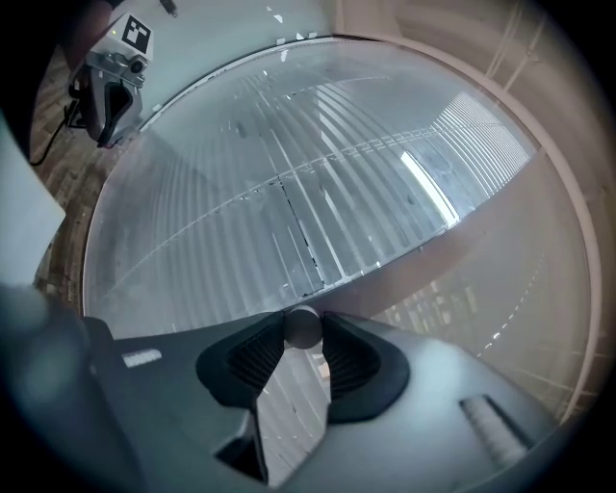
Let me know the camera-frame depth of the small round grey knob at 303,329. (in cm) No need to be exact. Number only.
8
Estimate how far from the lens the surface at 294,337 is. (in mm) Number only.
79
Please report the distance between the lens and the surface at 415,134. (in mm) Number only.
163
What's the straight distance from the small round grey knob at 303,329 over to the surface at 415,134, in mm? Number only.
291
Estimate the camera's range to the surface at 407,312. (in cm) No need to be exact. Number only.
10
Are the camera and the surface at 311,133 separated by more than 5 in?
Yes.
